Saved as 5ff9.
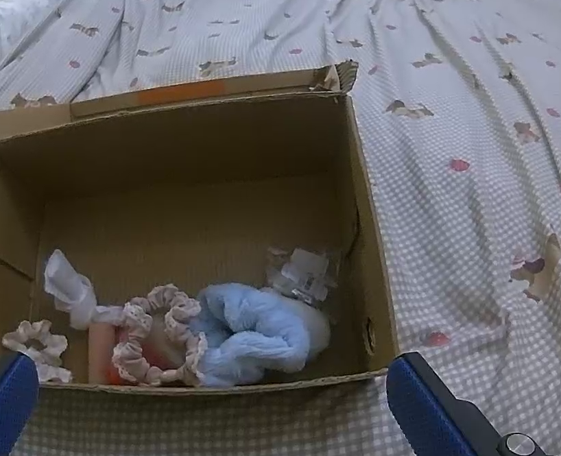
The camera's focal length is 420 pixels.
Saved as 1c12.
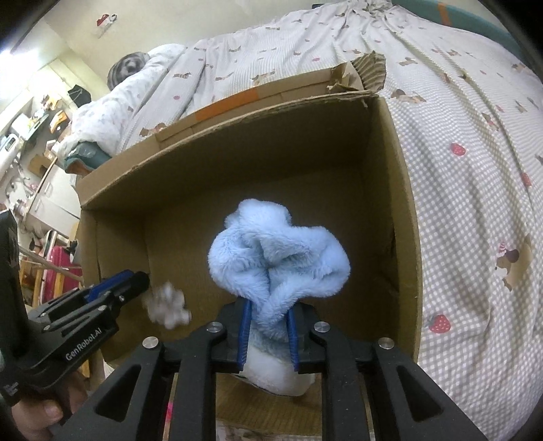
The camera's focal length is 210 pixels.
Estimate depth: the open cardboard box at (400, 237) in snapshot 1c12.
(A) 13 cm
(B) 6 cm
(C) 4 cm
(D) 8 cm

D

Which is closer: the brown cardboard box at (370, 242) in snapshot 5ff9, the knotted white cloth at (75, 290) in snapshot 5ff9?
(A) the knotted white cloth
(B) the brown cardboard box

B

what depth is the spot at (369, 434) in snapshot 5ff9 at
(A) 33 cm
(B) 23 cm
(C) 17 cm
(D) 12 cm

B

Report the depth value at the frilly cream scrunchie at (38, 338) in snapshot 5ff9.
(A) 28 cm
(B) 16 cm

A

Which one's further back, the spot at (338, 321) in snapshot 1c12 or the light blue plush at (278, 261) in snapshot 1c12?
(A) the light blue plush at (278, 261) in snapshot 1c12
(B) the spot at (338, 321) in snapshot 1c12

B

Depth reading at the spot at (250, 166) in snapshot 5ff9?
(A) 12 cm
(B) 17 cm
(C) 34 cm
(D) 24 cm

C

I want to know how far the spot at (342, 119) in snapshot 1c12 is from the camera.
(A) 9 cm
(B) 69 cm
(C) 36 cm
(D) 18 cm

A

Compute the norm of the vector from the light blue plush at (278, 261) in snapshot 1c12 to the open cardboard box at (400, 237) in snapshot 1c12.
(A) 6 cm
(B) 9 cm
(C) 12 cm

A

